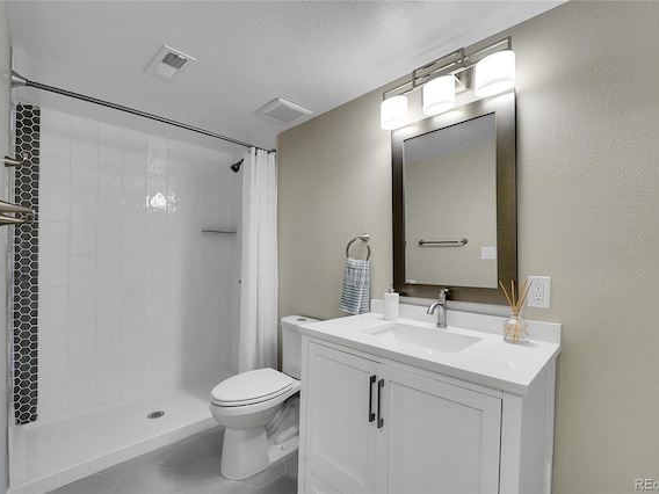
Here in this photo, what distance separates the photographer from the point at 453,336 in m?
1.39

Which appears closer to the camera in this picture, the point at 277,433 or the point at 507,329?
the point at 507,329

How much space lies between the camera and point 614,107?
1100mm

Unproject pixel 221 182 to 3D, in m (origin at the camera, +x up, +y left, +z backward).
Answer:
(0.62, 1.04, -3.10)

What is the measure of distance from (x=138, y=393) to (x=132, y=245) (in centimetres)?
118

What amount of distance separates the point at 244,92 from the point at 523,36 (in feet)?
4.83

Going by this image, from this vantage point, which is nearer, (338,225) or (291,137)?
(338,225)

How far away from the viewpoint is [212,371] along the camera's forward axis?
3.05 meters

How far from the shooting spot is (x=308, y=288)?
230 centimetres

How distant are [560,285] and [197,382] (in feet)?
9.34

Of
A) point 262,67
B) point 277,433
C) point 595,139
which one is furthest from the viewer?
point 277,433

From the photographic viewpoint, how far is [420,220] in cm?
165

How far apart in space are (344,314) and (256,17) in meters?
1.60

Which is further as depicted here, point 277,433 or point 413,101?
point 277,433

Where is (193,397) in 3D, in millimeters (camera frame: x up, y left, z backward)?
(-1203, 1087, -2594)

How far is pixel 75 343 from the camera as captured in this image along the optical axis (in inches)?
92.5

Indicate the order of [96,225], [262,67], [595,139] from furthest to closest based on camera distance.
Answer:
[96,225]
[262,67]
[595,139]

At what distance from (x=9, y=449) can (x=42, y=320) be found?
3.00 ft

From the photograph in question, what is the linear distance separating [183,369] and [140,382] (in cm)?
33

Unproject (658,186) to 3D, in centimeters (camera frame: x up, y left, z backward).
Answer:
(20, -108, -101)

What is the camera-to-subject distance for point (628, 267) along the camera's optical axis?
1064 millimetres

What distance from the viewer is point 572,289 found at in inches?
46.4

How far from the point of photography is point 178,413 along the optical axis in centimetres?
233
